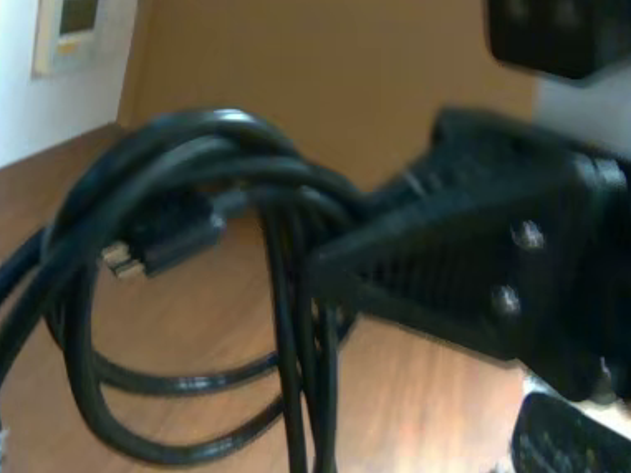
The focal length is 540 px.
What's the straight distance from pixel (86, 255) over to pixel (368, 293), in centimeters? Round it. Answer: about 8 centimeters
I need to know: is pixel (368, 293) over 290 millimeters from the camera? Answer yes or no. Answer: no
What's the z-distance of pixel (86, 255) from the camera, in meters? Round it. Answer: about 0.10 meters
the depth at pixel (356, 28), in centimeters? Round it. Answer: about 81 centimeters
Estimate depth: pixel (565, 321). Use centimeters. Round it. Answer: about 17 centimeters
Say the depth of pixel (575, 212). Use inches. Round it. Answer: about 6 inches
